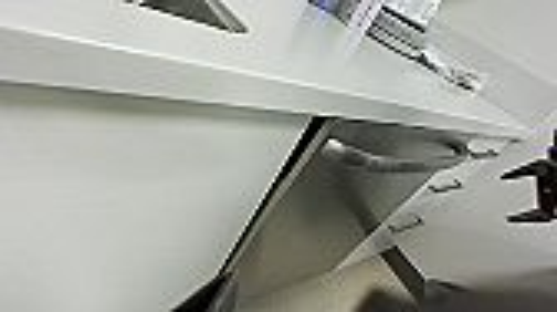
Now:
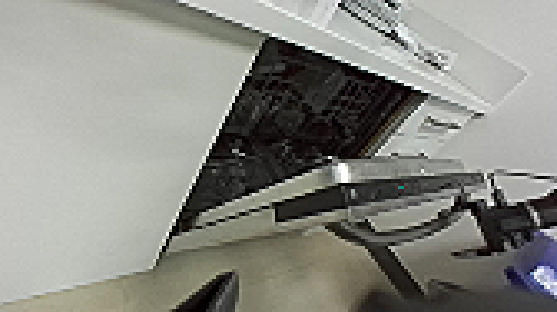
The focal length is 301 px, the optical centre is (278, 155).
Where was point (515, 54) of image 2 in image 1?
[553, 74]
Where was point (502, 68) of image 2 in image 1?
[539, 87]
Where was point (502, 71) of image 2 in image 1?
[539, 91]
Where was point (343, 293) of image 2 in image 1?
out of view
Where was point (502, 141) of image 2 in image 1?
hidden
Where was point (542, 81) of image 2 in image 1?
out of view
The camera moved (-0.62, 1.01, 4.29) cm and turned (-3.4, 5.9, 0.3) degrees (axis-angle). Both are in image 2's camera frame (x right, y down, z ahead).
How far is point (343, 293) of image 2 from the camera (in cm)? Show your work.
Same point in image 1: out of view, so can't triangulate
Estimated depth ≈ 128.9 cm
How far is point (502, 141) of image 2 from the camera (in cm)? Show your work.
Same point in image 1: hidden, so can't triangulate
Estimated depth ≈ 115.5 cm
